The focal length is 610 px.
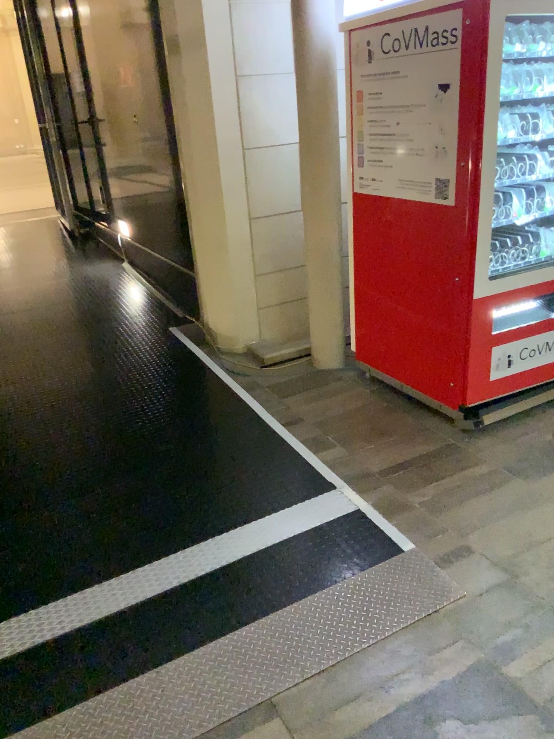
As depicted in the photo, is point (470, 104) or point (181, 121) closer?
point (470, 104)

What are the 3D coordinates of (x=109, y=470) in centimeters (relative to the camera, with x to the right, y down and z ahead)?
(-73, 48, 270)

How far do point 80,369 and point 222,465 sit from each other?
132 centimetres

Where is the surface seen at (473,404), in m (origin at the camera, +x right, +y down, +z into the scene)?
(0.93, 0.20, 2.89)

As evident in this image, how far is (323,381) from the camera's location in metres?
3.58

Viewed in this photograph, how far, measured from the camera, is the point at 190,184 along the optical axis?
379 centimetres

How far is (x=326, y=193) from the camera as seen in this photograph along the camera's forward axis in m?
3.35

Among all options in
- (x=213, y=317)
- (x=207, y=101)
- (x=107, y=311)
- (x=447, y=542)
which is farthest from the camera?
(x=107, y=311)

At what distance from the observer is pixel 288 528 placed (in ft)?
7.58

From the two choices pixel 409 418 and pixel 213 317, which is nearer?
pixel 409 418

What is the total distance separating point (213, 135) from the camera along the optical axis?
3568mm

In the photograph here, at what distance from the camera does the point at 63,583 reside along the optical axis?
2109mm

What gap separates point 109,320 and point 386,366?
1.98 m

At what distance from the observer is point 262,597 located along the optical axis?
6.61 ft

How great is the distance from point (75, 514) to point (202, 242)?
2029 mm

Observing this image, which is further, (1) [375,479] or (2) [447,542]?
(1) [375,479]

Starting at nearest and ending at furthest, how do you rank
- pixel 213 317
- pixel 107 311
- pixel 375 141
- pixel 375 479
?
pixel 375 479 → pixel 375 141 → pixel 213 317 → pixel 107 311

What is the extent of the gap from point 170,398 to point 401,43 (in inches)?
79.3

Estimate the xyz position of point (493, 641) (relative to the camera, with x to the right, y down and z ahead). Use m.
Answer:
(0.64, 0.83, 1.81)

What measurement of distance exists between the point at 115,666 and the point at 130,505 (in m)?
0.76

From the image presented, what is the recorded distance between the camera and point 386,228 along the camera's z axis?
121 inches

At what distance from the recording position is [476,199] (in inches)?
99.1

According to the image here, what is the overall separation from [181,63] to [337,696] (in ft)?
10.7
